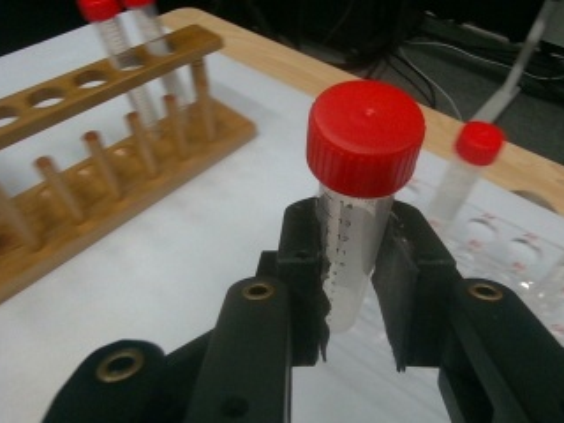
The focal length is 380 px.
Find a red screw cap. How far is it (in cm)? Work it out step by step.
Position in the image: (478, 143)
Edge pixels: (469, 162), (489, 123)
Size in the image = √((489 − 469)² + (162 − 123)²) = 44 px
Real size ≈ 2.1 cm
Distance from the camera = focal length × real size ÷ size in the image = 380 × 2.1 ÷ 44 = 18.1 cm
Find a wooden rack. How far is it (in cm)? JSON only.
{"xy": [2, 249], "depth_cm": 25.1}
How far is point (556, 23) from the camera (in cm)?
134.3
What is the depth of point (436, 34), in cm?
188.7
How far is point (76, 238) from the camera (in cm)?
26.2
